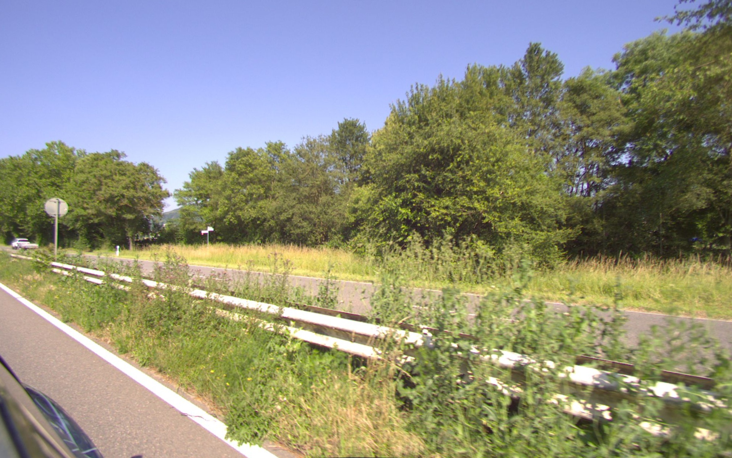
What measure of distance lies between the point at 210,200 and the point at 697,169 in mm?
48954

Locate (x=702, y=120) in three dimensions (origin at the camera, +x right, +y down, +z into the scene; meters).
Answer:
(17.78, -5.41, 19.74)

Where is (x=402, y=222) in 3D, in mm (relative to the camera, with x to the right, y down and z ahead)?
(1847, -215, 16750)

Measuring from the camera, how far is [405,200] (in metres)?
16.5

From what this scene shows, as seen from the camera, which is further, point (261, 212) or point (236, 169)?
point (236, 169)

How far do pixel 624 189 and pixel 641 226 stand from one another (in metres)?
5.52

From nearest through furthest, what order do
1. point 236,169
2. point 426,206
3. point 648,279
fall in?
point 648,279 → point 426,206 → point 236,169

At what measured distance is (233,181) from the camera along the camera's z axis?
41.2 meters

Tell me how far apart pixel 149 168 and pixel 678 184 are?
5284 centimetres

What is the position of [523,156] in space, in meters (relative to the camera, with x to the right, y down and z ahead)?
(6.12, -2.60, 14.31)

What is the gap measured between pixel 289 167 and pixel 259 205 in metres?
5.91

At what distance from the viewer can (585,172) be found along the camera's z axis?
22.7 m

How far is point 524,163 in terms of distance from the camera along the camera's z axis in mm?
13957

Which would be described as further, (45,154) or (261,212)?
(45,154)

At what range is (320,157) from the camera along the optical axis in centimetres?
3792

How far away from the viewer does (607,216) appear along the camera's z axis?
77.4 feet

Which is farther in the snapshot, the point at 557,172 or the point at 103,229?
the point at 103,229

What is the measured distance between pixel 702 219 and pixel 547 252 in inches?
526

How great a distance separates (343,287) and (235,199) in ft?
103

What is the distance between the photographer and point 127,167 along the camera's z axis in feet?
162

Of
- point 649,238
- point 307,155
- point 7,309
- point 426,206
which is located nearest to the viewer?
point 7,309

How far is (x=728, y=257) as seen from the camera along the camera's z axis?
18.2 meters

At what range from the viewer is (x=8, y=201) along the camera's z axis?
56541 millimetres
